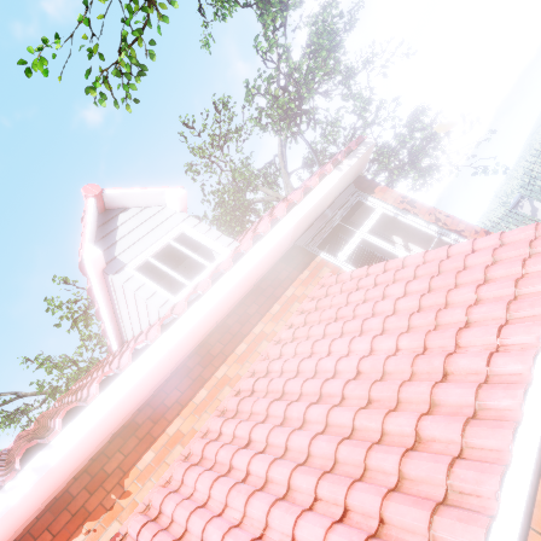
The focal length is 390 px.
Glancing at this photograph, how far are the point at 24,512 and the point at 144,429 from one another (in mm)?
1425

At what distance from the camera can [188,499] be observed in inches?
140

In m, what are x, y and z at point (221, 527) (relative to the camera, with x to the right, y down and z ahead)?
(-0.40, 2.10, 2.96)

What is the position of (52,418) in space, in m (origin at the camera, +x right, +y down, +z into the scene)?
(-2.76, 1.87, 4.44)

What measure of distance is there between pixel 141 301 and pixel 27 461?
8.72 feet

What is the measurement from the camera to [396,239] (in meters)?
9.04

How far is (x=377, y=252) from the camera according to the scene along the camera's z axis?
9.49 meters

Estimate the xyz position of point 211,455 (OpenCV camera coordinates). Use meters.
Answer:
(-0.63, 1.98, 3.91)

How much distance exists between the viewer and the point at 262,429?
12.5 ft

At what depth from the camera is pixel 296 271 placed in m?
6.53

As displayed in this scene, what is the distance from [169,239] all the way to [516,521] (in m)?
5.73

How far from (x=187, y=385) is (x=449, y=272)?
11.2ft

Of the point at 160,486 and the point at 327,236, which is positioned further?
the point at 327,236

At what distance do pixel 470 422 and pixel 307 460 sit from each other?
1.30m

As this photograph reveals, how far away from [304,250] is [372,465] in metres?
4.45

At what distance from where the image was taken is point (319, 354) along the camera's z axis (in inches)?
181

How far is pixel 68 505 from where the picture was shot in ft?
12.1

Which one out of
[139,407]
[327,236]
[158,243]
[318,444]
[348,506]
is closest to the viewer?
[348,506]

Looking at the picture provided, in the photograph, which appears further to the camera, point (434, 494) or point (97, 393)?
point (97, 393)

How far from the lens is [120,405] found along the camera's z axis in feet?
13.3

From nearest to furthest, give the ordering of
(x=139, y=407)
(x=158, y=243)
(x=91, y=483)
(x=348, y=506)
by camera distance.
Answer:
(x=348, y=506) → (x=91, y=483) → (x=139, y=407) → (x=158, y=243)

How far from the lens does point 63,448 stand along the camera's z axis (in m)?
3.51

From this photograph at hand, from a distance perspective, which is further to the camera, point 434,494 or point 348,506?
point 348,506
